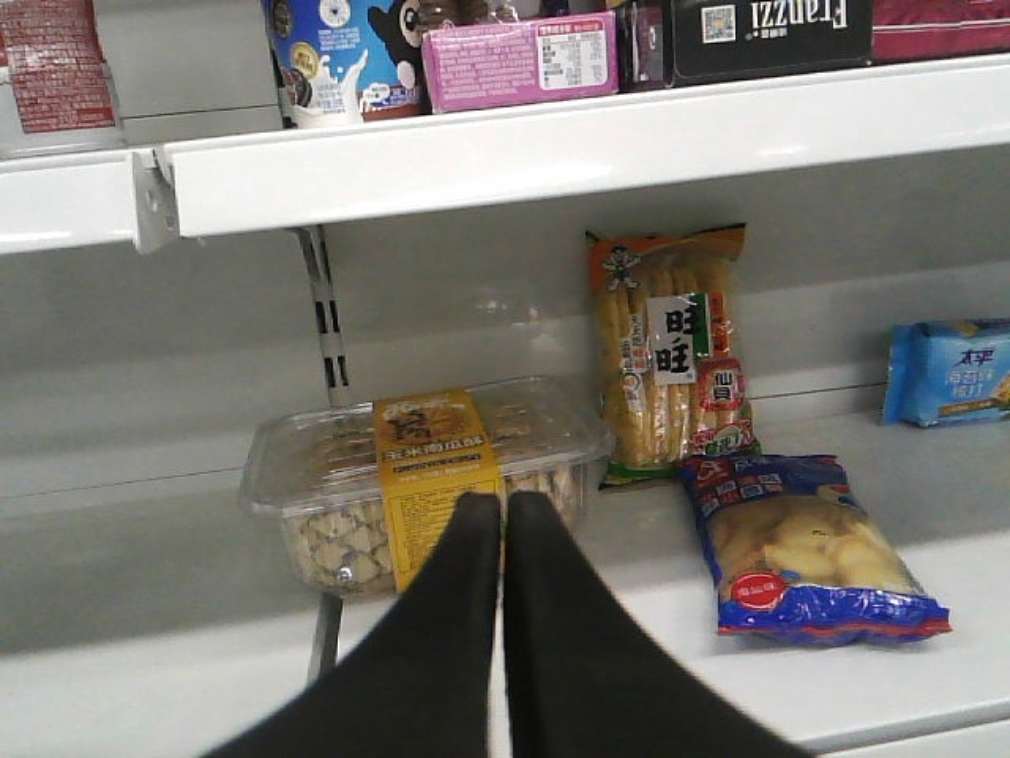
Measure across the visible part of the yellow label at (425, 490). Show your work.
Real span ~ 7.2 cm
Edge pixels: (384, 497), (501, 479)
Apparent span = sqrt((501 - 384)**2 + (497 - 479)**2) = 118 px
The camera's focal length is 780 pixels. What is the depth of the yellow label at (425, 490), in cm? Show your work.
Depth = focal length * real span / apparent span = 780 * 7.2 / 118 = 47.6 cm
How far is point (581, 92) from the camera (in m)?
0.35
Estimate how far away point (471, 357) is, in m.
0.68
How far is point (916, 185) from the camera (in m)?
0.69
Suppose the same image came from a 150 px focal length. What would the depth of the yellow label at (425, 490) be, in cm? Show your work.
Depth = focal length * real span / apparent span = 150 * 7.2 / 118 = 9.2 cm
